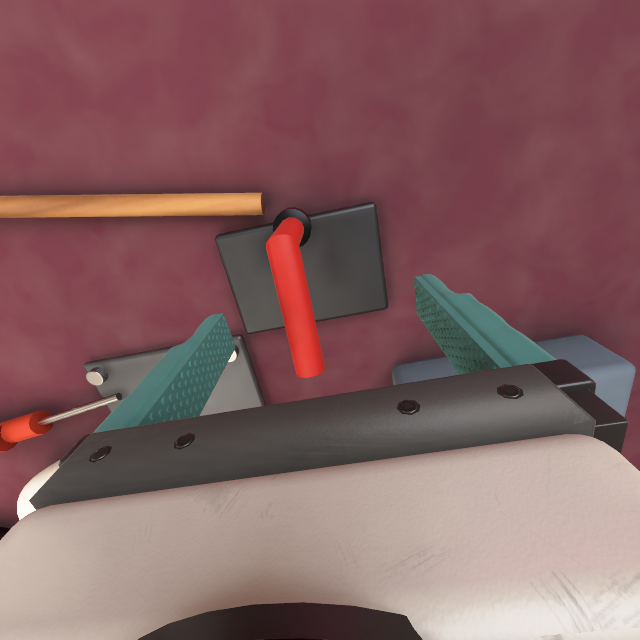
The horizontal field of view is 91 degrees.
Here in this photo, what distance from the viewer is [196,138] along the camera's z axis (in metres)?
0.230

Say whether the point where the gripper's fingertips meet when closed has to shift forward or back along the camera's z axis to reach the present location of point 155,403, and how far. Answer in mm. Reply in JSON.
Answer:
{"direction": "back", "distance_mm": 75}

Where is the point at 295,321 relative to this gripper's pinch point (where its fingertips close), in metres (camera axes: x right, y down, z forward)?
(-0.014, 0.004, -0.011)

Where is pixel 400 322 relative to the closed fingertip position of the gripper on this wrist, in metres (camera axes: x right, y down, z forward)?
(0.074, 0.006, 0.104)

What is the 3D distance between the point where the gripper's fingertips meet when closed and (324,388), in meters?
0.153

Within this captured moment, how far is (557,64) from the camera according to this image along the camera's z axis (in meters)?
0.212

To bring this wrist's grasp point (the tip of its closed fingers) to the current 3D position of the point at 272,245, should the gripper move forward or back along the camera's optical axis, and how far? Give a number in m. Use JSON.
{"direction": "back", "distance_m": 0.020}

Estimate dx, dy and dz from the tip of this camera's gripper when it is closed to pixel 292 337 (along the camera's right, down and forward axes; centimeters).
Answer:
(-1.6, 1.4, -0.7)

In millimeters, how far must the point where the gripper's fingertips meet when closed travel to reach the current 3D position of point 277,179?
122

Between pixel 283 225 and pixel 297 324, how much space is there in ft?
0.203

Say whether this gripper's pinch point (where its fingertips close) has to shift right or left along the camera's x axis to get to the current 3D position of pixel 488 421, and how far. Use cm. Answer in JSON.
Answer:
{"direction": "right", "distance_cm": 3.1}

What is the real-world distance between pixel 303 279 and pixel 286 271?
11 mm

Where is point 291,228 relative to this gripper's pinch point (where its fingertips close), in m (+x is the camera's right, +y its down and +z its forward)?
(-0.017, -0.050, -0.002)

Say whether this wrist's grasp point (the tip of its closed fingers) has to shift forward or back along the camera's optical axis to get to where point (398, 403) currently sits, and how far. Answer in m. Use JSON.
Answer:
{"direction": "back", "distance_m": 0.117}

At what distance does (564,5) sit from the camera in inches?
7.85

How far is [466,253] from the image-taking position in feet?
0.864

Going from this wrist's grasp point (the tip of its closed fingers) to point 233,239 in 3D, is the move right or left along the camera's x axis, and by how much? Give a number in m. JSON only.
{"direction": "left", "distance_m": 0.068}

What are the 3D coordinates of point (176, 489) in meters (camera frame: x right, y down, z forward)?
(-0.027, 0.032, 0.060)

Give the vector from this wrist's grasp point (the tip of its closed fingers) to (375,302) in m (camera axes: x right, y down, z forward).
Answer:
(0.047, -0.011, 0.084)
